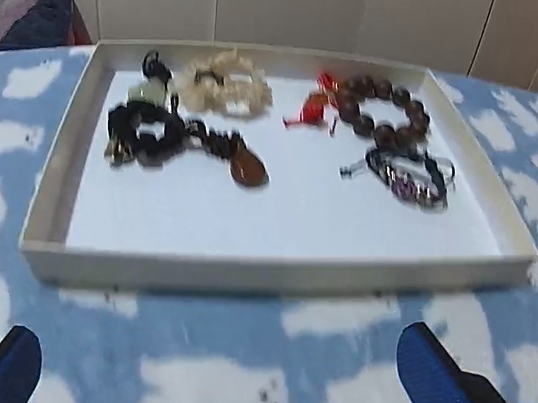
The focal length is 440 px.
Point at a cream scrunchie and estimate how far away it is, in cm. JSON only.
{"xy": [210, 84], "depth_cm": 34.6}
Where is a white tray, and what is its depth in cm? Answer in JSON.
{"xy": [179, 225], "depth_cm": 28.1}
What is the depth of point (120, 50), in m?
0.381
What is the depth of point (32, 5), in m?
1.022
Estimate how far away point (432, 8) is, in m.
1.036
